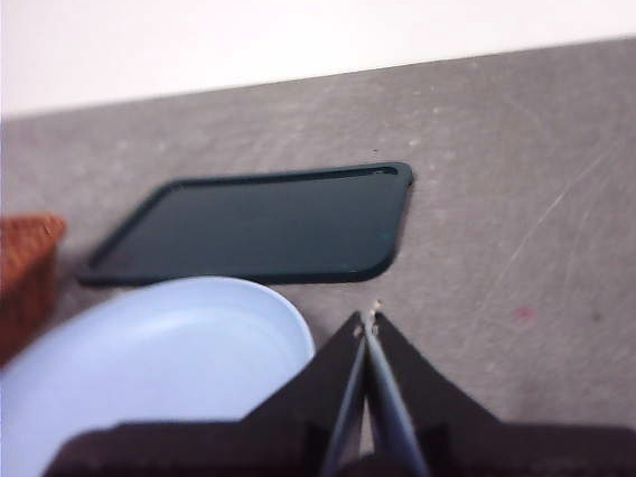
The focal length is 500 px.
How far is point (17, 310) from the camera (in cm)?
34.0
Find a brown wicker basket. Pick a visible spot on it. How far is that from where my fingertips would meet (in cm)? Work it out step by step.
Where the fingertips would meet: pixel (371, 348), depth ~ 12.3 cm
Brown wicker basket: pixel (36, 301), depth ~ 36.1 cm
Ahead = object depth - fingertip depth = 36.1 - 12.3 = 23.8 cm
Right of the fingertips ~ -23.6 cm
Down from the fingertips ~ 2.4 cm
Straight-line distance = sqrt(ahead**2 + right**2 + down**2) = sqrt(23.8**2 + (-23.6)**2 + 2.4**2) = 33.6 cm
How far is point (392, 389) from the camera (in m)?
0.090
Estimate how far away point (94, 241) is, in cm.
47.0
